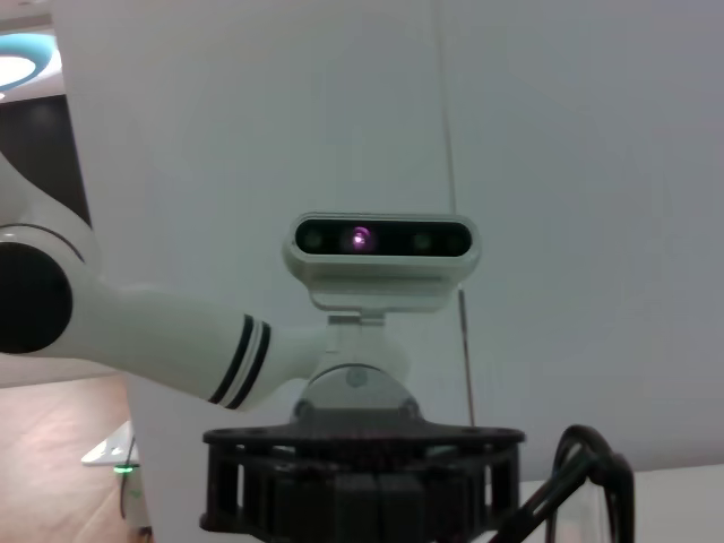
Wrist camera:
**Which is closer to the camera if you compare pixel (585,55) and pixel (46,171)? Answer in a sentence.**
Pretty sure it's pixel (585,55).

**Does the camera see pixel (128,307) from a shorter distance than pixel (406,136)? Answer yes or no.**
yes

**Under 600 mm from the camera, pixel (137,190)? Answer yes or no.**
no

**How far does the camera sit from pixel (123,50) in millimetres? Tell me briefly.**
Depth: 759 mm.

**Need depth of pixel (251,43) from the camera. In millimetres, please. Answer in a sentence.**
The camera is 750 mm from pixel (251,43).

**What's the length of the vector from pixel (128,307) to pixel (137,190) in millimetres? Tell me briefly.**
402 mm

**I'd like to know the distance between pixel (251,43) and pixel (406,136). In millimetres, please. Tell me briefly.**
Around 196 mm.

